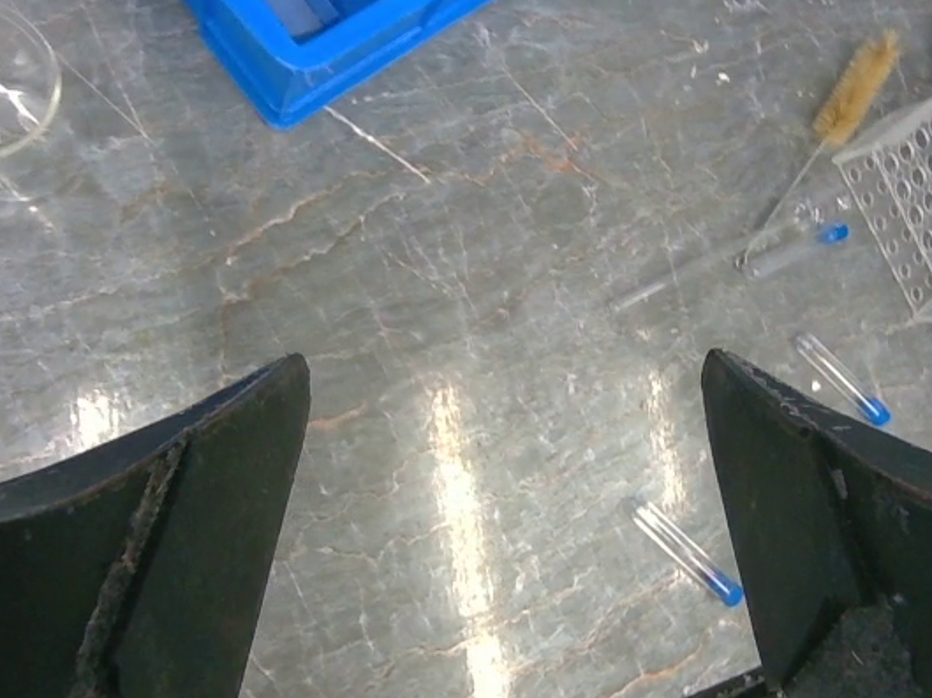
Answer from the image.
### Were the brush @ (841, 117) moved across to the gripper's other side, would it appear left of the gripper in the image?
Yes

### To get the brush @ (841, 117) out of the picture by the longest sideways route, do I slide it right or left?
Left

